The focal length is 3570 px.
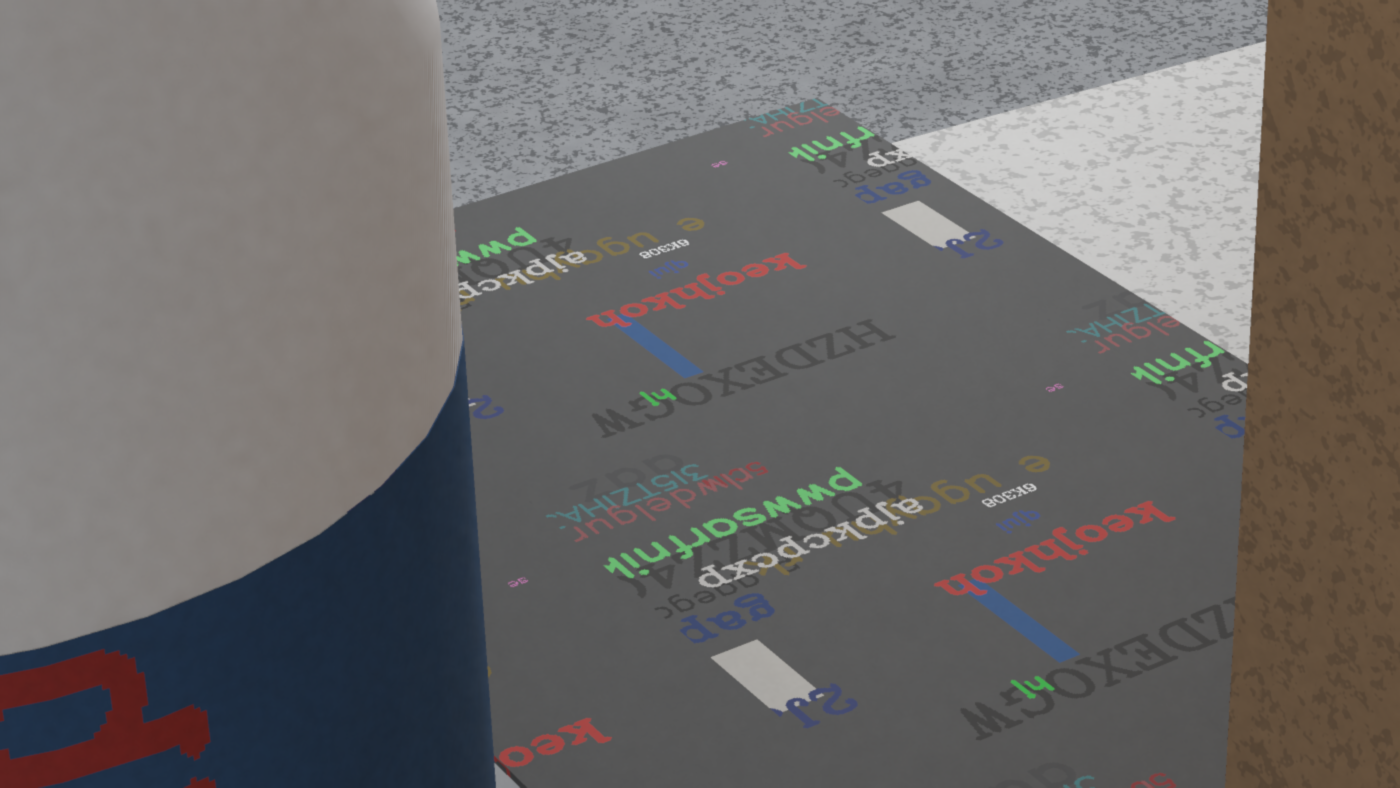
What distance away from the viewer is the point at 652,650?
15.67 inches

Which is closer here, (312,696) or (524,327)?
(312,696)

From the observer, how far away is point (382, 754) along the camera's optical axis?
0.21m

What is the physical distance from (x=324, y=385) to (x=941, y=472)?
0.779ft

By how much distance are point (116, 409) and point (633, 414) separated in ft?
0.84

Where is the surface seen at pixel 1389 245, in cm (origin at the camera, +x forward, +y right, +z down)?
(25.5, 4.9, -1.1)

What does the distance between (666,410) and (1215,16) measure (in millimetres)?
1963

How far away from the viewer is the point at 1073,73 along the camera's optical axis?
90.16 inches

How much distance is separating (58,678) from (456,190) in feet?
6.52

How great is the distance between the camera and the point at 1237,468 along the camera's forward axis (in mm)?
428

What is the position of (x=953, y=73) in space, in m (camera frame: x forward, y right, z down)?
(2.295, 0.163, -0.206)

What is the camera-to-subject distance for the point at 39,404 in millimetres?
185

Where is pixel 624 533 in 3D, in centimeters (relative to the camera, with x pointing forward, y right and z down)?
(41.9, -0.9, 1.6)

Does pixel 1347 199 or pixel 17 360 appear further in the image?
pixel 1347 199

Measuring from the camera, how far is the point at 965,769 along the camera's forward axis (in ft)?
1.24

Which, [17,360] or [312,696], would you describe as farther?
[312,696]

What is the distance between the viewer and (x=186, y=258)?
0.19 m

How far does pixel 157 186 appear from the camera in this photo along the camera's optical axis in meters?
0.18

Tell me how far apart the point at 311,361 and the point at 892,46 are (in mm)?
2155

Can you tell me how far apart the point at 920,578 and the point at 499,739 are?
56 millimetres

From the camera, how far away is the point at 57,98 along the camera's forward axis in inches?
7.17

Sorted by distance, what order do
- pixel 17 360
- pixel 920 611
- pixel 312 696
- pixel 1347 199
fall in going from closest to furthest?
pixel 17 360 < pixel 312 696 < pixel 1347 199 < pixel 920 611

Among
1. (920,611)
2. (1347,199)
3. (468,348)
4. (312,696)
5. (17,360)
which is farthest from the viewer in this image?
(468,348)
